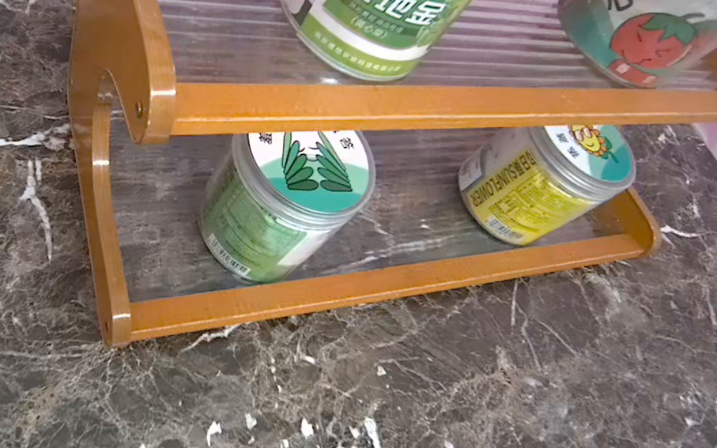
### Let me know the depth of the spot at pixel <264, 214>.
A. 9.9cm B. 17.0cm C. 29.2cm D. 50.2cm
C

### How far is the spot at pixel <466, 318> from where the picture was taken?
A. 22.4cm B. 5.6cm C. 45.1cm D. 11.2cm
C

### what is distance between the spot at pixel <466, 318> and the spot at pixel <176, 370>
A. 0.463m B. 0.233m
B

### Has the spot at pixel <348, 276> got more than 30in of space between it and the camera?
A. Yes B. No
B

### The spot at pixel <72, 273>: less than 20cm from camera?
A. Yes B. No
B

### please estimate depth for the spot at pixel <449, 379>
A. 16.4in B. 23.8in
A

